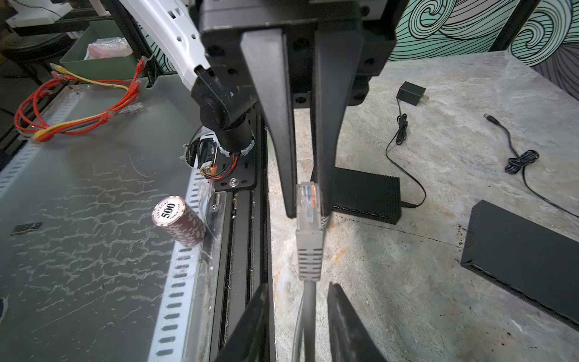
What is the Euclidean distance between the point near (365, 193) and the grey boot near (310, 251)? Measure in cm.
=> 24.0cm
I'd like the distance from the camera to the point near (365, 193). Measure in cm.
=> 31.4cm
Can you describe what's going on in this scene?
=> A dark gripper reaches down to the clear plug of a grey network cable, with another set of dark fingers visible at the bottom of the view. Flat black boxes and black cords lie on a pale, mottled surface. To the left are a white robot arm, a cylinder marked 500, and a loop of red and yellow cables on a grey surface.
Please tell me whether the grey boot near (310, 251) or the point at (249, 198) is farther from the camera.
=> the point at (249, 198)
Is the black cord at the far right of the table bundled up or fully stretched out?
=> Partly bundled up
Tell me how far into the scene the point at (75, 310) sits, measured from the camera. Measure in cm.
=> 26.0cm
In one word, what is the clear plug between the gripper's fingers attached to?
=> Cable
